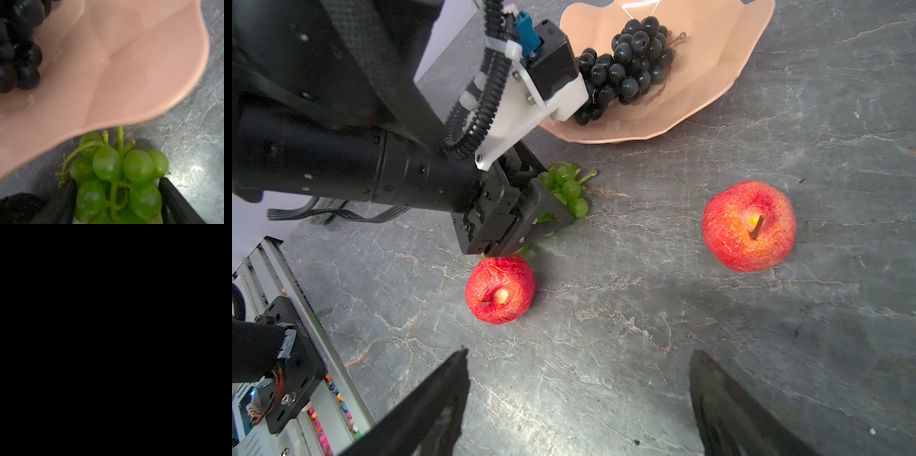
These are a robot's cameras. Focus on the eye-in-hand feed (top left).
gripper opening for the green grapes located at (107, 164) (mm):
18
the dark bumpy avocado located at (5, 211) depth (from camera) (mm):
77
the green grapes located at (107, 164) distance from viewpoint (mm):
79
